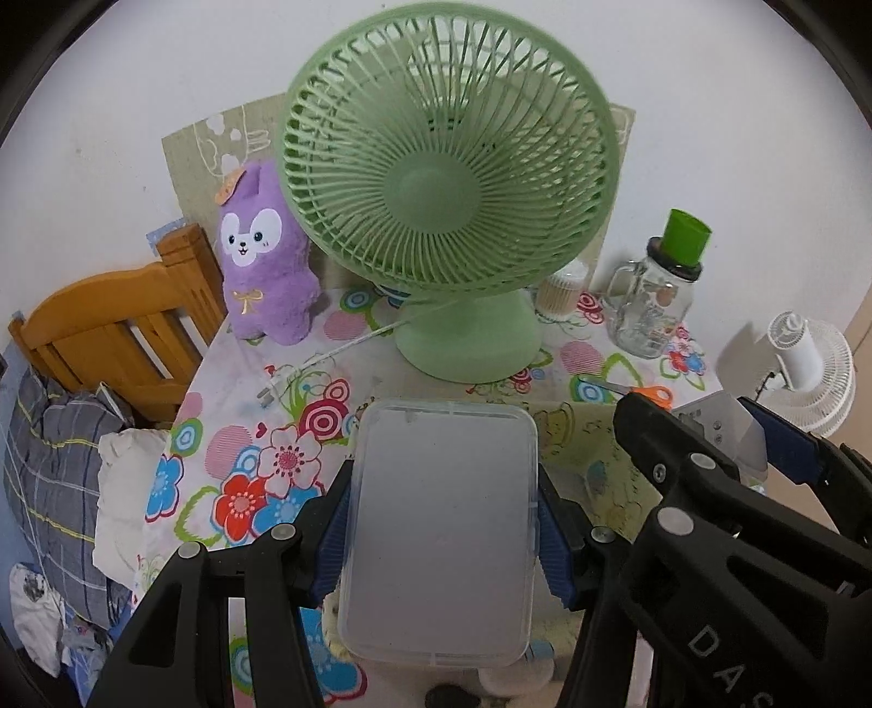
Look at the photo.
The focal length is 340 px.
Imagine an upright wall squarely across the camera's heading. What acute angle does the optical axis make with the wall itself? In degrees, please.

43

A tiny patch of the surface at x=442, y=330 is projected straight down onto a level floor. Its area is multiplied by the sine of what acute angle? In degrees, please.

69

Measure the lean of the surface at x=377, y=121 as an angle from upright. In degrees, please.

4

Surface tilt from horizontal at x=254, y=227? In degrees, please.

52

